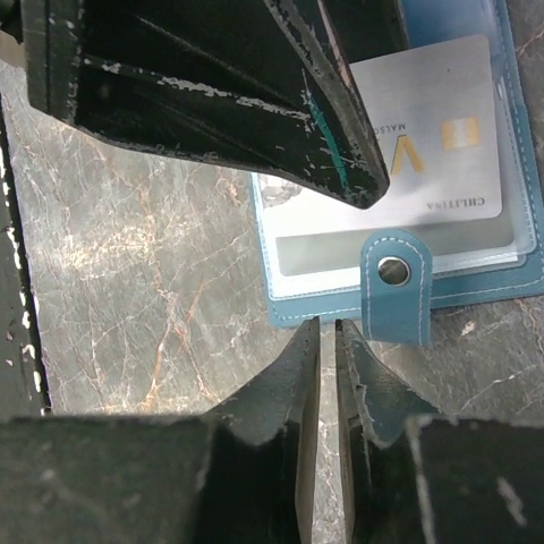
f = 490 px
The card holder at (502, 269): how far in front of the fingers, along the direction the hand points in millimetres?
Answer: about 17 millimeters
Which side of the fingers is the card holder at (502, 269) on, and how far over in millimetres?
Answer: right: 55 millimeters
